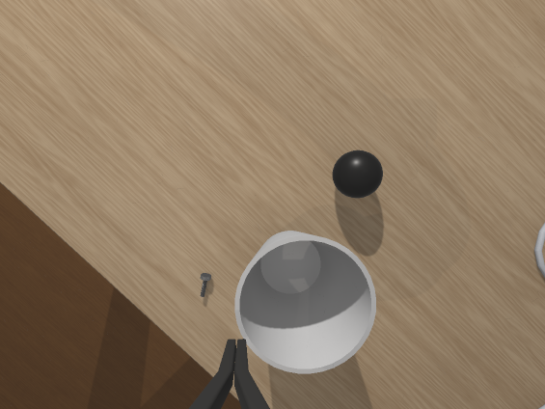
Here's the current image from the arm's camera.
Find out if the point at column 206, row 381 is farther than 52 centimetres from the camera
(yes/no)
yes
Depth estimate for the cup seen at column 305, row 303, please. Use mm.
That's 235 millimetres.
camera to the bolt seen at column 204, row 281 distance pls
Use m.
It's about 0.244 metres away.
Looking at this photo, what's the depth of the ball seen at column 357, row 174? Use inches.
8.2 inches from the camera.
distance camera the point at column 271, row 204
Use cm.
24.8 centimetres, roughly.
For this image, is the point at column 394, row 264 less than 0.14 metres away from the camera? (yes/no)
no
